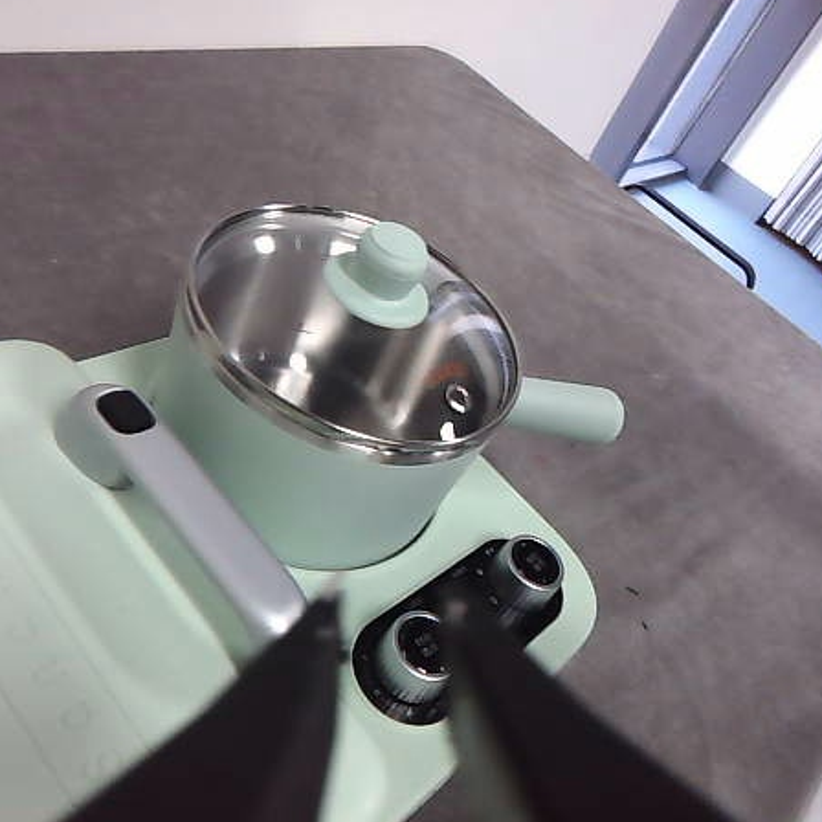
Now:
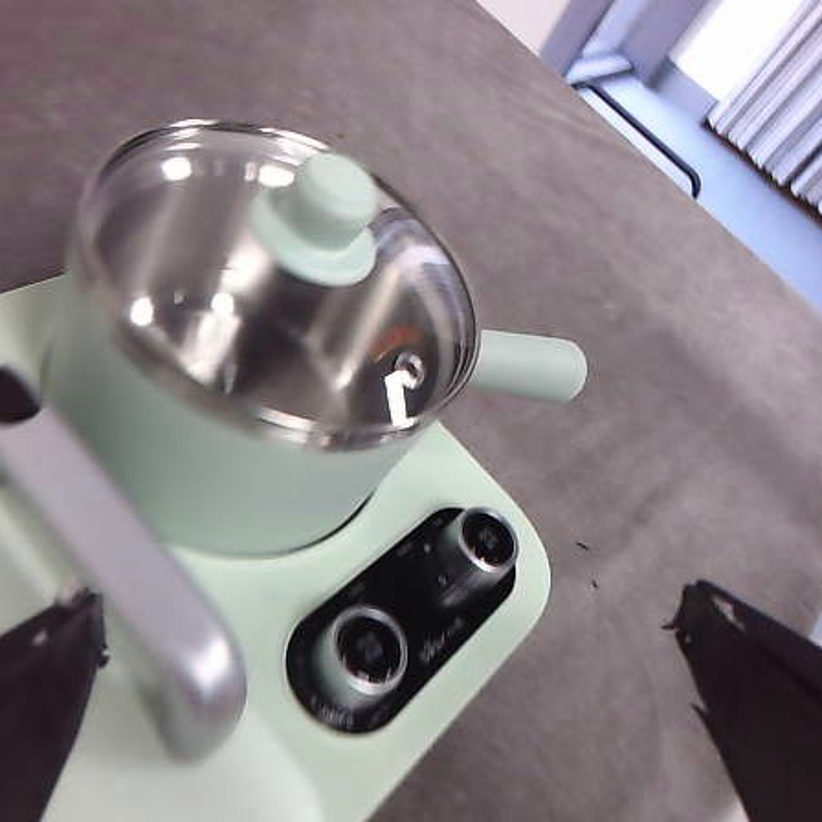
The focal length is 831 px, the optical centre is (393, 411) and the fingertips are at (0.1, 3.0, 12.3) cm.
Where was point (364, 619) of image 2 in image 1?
[422, 619]
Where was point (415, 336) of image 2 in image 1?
[463, 371]
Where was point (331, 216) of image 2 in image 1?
[390, 269]
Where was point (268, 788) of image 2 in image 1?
[339, 743]
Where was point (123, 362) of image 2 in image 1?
[222, 389]
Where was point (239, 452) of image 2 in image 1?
[317, 464]
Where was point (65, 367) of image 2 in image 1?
[169, 405]
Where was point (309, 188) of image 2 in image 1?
[372, 247]
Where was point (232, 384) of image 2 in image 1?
[308, 411]
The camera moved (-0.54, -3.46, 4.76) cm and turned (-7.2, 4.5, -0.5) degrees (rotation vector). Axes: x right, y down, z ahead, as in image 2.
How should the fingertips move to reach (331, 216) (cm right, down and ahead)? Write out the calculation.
Match in image 1: (390, 269)
Lens distortion: small
With the camera's turn undone = (390, 269) rotated by (7.2, -4.5, 0.5) degrees = (325, 158)
Disparity in y = 158 - 216 = -58 px
Pixels from centre = 158 - 411 = -253 px
Depth = (focal length * move down - pixels from centre * move ahead) / disparity = (831 * (-3.46) - (-253) * 4.76) / (-58) = (-2875.26 - (-1204.28)) / (-58) = -1670.98 / (-58) = 28.8 cm
Right of the camera = (x - centre x) * depth / focal length = (331 - 393) * 28.8 / 831 = -2.1 cm
Down from the camera = (y - centre y) * depth / focal length = (216 - 411) * 28.8 / 831 = -6.8 cm
Offset = (right, down, depth) - fingertips = (-2.1, -6.8, 28.8) - (0.1, 3.0, 12.3) = (-2.2, -9.8, 16.5) cm
Between the fingers? no
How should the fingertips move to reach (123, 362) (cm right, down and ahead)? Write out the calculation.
Match in image 1: (222, 389)
Lens distortion: small
With the camera's turn undone = (222, 389) rotated by (7.2, -4.5, 0.5) degrees = (151, 280)
Disparity in y = 280 - 362 = -82 px
Pixels from centre = 280 - 411 = -131 px
Depth = (focal length * move down - pixels from centre * move ahead) / disparity = (831 * (-3.46) - (-131) * 4.76) / (-82) = (-2875.26 - (-623.56)) / (-82) = -2251.7 / (-82) = 27.5 cm
Right of the camera = (x - centre x) * depth / focal length = (123 - 393) * 27.5 / 831 = -8.9 cm
Down from the camera = (y - centre y) * depth / focal length = (362 - 411) * 27.5 / 831 = -1.6 cm
Offset = (right, down, depth) - fingertips = (-8.9, -1.6, 27.5) - (0.1, 3.0, 12.3) = (-9.0, -4.6, 15.2) cm
Between the fingers? no
